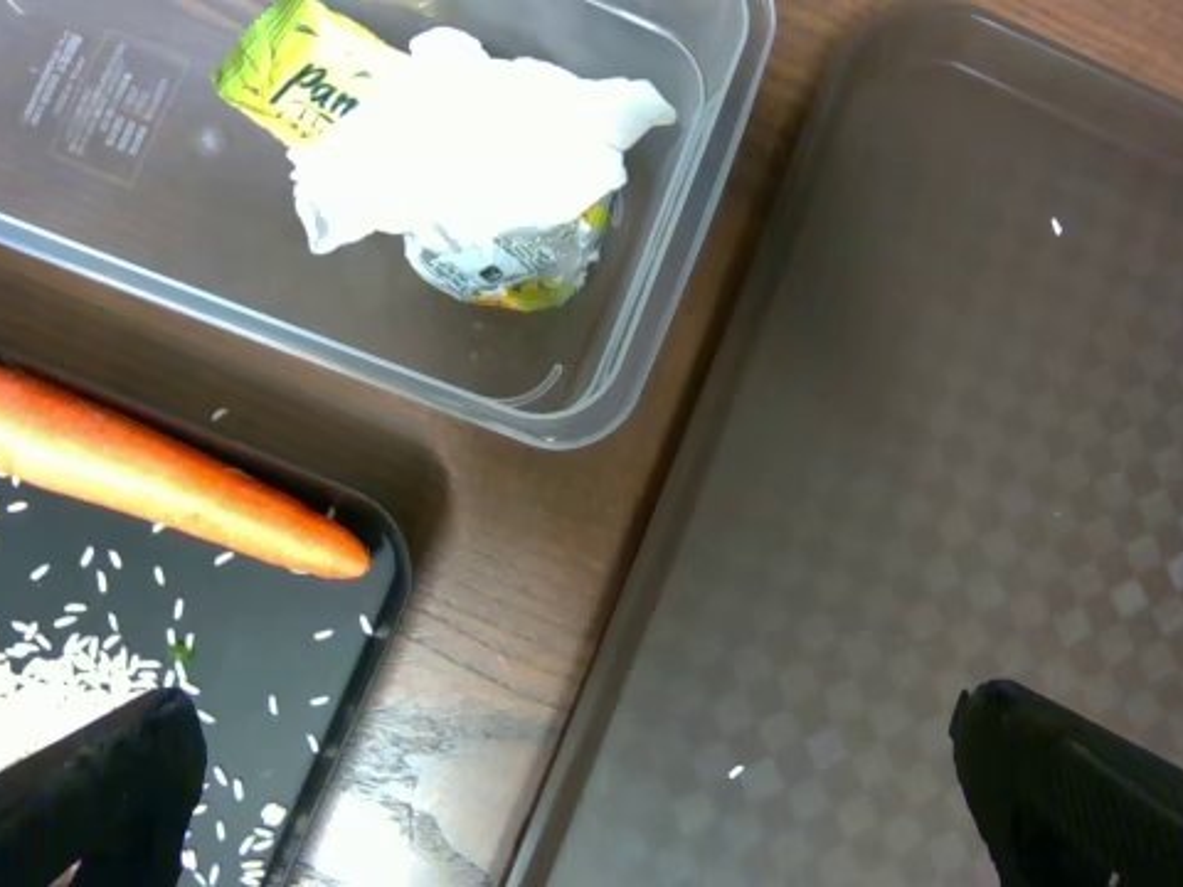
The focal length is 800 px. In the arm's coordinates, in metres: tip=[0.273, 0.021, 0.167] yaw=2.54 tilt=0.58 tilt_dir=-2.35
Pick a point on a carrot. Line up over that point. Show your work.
Carrot: at (16, 422)
Spot straight below the gripper: (518, 606)
Gap right in the picture ≈ -0.147 m
Gap up in the picture ≈ 0.055 m
Picture right, in the arm's axes = (cos(yaw), sin(yaw)) = (cos(2.54), sin(2.54)) = (-0.824, 0.566)
Picture up, in the arm's axes = (-sin(yaw), cos(yaw)) = (-0.566, -0.824)
Move = gap right · picture right + gap up · picture up = -0.147 · (-0.824, 0.566) + 0.055 · (-0.566, -0.824) = (0.090, -0.129) m
New position = tip + move = (0.273, 0.021) + (0.090, -0.129) = (0.363, -0.108) m
Length of the move = √(0.090² + (-0.129)²) = 0.157 m
Lined up already (within 0.02 m)? 0.157 ≥ 0.02, so no
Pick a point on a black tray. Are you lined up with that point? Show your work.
Black tray: at (257, 612)
Spot straight below the gripper: (518, 606)
Gap right in the picture ≈ -0.084 m
Gap up in the picture ≈ -0.002 m
Picture right, in the arm's axes = (cos(yaw), sin(yaw)) = (cos(2.54), sin(2.54)) = (-0.824, 0.566)
Picture up, in the arm's axes = (-sin(yaw), cos(yaw)) = (-0.566, -0.824)
Move = gap right · picture right + gap up · picture up = -0.084 · (-0.824, 0.566) + (-0.002) · (-0.566, -0.824) = (0.070, -0.046) m
New position = tip + move = (0.273, 0.021) + (0.070, -0.046) = (0.343, -0.025) m
Length of the move = √(0.070² + (-0.046)²) = 0.084 m
Lined up (within 0.02 m)? 0.084 ≥ 0.02, so no
